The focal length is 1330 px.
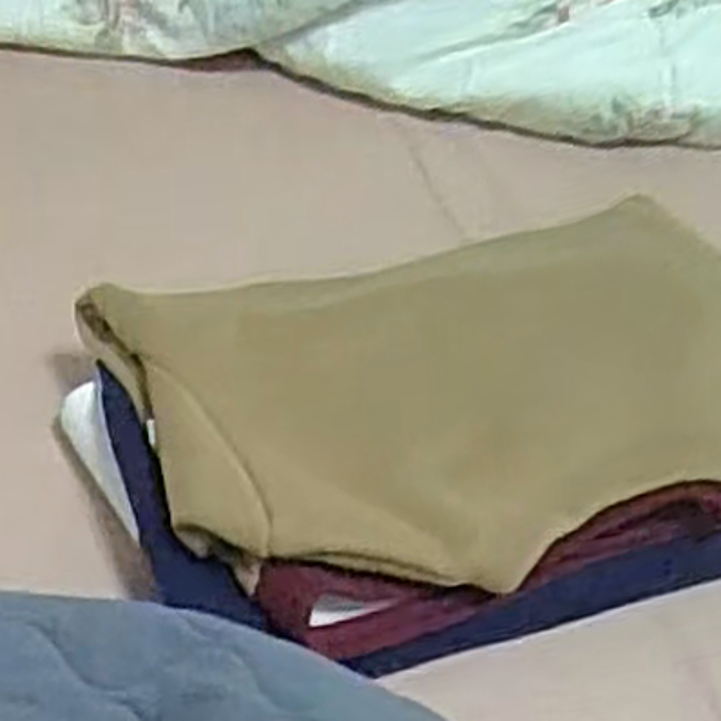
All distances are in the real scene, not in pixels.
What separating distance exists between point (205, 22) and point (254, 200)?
14.4cm

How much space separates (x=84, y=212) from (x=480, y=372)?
0.55 m

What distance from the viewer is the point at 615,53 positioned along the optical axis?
1.00m

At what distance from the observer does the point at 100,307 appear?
27.52 inches

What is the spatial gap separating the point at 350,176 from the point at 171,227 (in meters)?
0.16

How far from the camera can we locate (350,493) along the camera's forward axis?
59.0 cm

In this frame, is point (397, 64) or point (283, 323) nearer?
point (283, 323)

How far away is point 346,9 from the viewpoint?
1.01 metres

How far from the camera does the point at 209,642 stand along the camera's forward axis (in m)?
0.54

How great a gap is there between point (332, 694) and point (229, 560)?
0.306 feet

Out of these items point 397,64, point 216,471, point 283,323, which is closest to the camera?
point 216,471

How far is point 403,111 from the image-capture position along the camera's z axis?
1.03 m

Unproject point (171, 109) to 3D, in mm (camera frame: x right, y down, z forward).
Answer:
(-153, -201, 1070)

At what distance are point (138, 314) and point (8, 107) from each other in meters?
0.47

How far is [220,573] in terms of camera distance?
1.982 ft

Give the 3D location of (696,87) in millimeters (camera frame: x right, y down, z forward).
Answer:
(245, -199, 1001)

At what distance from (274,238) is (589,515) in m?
0.52

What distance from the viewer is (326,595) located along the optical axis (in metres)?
0.58

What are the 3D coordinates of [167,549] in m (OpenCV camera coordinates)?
(-0.090, 0.088, 0.615)

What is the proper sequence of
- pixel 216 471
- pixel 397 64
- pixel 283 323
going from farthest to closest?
pixel 397 64 → pixel 283 323 → pixel 216 471

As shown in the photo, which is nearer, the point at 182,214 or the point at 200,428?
the point at 200,428

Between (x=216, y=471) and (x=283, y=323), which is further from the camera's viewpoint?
(x=283, y=323)

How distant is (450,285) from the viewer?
0.74 m
